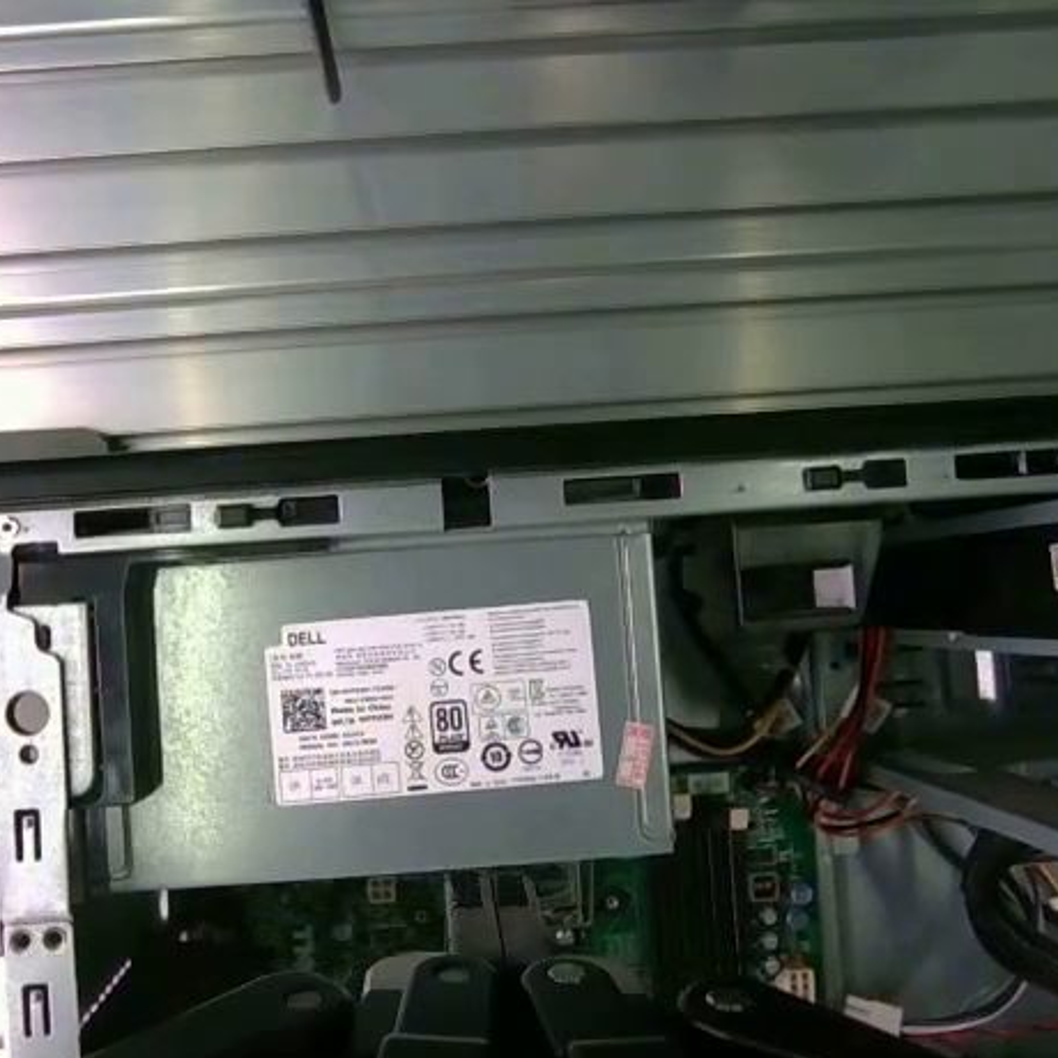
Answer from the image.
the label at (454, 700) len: 3 in.
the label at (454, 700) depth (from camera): 8 in.
